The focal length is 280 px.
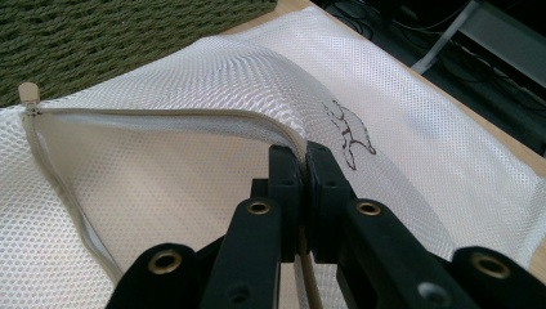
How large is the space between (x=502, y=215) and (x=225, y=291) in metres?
0.34

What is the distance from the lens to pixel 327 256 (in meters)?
0.08

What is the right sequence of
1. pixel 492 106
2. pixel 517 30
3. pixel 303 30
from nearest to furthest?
pixel 303 30 < pixel 517 30 < pixel 492 106

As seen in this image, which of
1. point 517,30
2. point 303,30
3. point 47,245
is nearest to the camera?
point 47,245

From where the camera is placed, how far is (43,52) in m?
0.22

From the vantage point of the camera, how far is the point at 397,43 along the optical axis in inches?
62.72

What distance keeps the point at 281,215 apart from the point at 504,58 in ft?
5.60

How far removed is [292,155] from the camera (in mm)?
108

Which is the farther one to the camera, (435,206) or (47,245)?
(435,206)

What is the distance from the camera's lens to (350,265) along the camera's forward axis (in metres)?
0.07

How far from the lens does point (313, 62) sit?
0.36 metres

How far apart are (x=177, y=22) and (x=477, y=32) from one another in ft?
5.04

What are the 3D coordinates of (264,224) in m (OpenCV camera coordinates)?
(-0.002, 0.017, 0.067)

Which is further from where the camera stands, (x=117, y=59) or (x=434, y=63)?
(x=434, y=63)

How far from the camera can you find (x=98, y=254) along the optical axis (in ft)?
0.66

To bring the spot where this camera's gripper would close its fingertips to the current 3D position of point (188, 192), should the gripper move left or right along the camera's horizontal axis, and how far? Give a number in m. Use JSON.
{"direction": "left", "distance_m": 0.080}

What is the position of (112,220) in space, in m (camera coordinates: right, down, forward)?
(-0.124, 0.051, 0.215)

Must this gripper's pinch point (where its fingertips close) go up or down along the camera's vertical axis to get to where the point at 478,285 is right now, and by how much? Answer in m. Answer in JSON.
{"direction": "down", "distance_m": 0.019}

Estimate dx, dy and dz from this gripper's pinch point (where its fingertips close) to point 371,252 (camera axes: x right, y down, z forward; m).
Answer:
(0.012, 0.014, -0.054)

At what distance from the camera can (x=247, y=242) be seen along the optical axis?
0.06 meters

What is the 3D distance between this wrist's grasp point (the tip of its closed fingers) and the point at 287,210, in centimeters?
3.2

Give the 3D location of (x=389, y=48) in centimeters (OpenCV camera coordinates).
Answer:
(65.2, -59.2, 155.3)

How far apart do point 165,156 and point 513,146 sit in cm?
41.0

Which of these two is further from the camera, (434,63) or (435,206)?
(434,63)

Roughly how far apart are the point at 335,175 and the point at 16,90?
271 millimetres

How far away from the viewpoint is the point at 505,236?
275 mm

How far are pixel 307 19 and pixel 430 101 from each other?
0.20 metres
